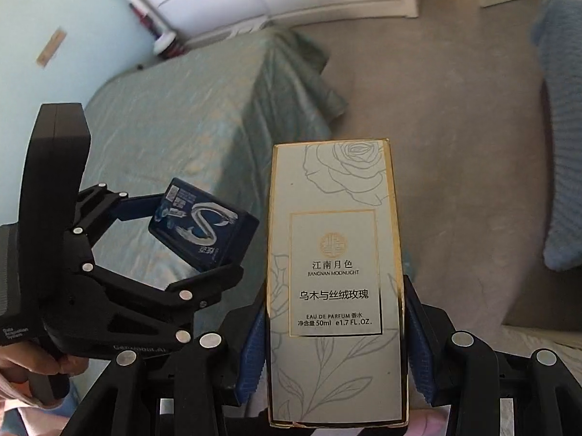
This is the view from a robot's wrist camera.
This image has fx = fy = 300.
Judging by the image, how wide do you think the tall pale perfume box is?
48 mm

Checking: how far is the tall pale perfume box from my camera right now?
100 mm

